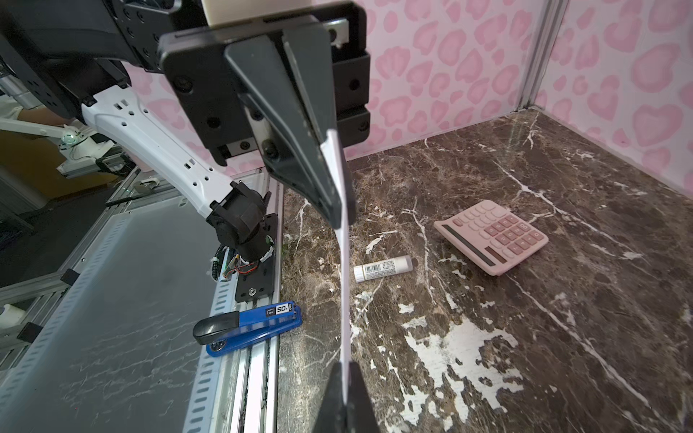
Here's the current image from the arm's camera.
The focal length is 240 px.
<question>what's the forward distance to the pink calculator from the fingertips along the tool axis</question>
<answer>Around 27.4 cm.</answer>
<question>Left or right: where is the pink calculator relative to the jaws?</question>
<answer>Right.</answer>
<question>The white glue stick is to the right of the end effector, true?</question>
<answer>Yes.</answer>
